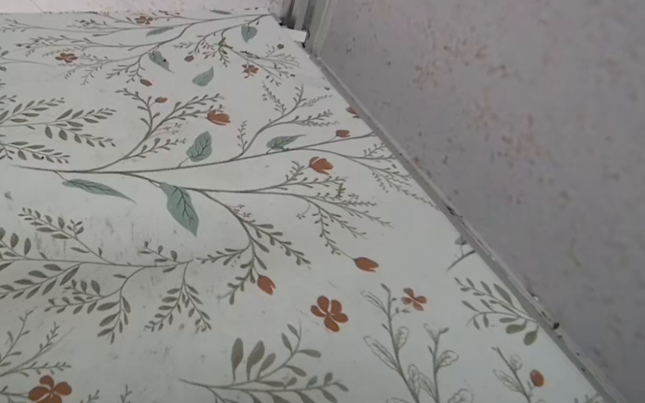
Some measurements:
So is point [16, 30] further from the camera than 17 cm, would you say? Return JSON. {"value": true}
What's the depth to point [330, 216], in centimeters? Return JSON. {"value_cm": 29.3}
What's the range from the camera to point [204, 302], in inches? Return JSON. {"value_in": 8.7}
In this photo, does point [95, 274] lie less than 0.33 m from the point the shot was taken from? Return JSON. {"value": true}
